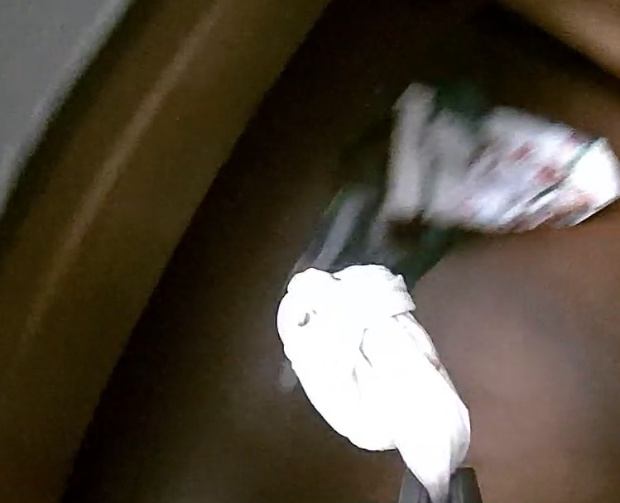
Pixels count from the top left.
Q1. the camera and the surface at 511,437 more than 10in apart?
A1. yep

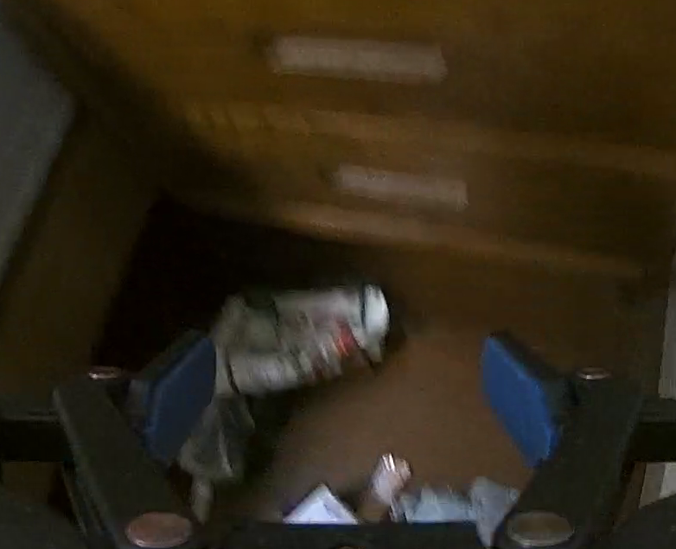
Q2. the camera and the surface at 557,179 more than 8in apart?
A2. yep

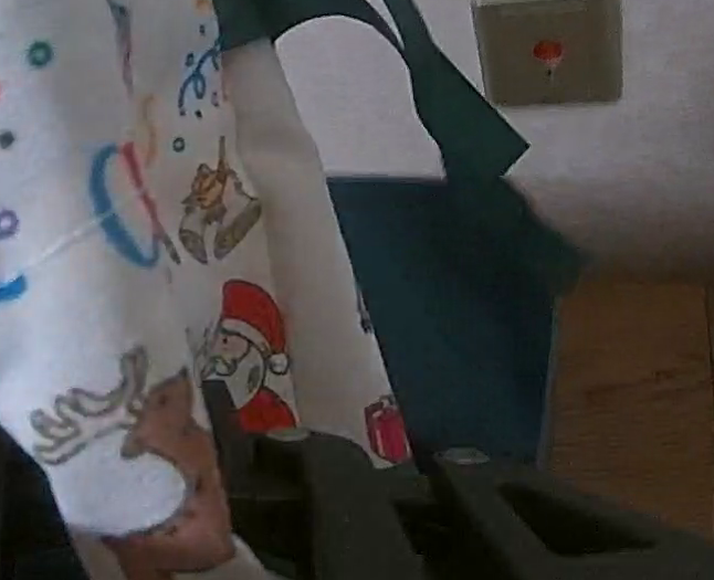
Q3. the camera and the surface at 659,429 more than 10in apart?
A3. yep

